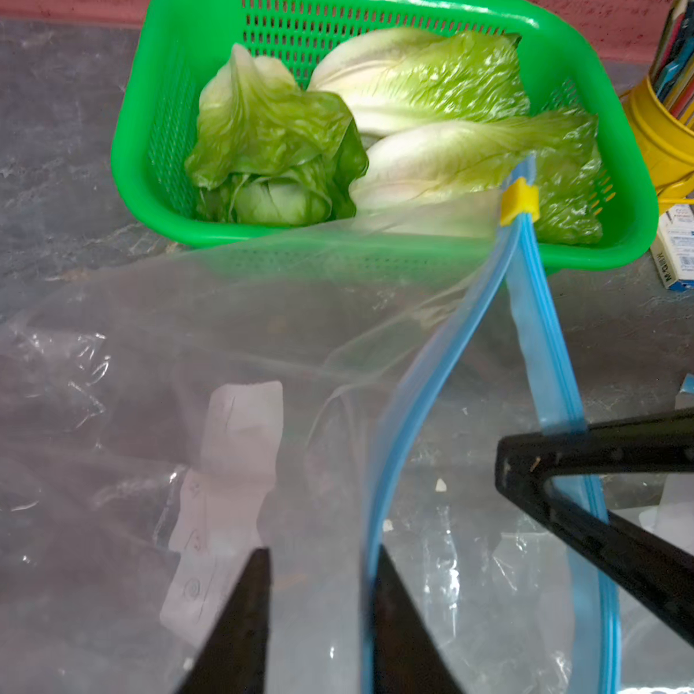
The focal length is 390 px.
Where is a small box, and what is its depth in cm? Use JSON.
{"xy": [682, 256], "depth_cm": 37.2}
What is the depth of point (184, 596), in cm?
24.2
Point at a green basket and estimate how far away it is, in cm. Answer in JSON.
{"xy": [192, 30], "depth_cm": 32.9}
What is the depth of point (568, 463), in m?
0.110
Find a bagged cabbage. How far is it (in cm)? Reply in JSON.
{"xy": [277, 160], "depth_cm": 24.2}
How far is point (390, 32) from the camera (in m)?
0.323
